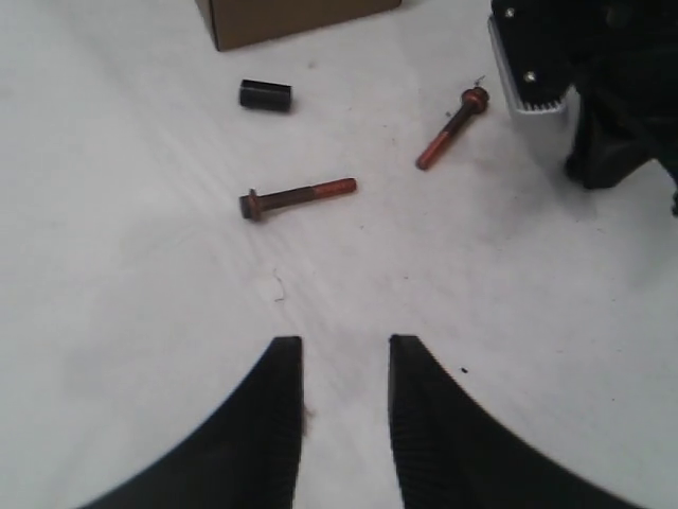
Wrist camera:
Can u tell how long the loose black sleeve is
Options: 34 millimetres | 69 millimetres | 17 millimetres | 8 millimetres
34 millimetres
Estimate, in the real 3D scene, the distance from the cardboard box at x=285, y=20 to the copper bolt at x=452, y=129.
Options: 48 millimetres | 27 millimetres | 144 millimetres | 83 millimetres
144 millimetres
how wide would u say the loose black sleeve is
17 millimetres
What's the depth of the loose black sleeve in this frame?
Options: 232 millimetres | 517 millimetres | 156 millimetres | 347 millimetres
347 millimetres
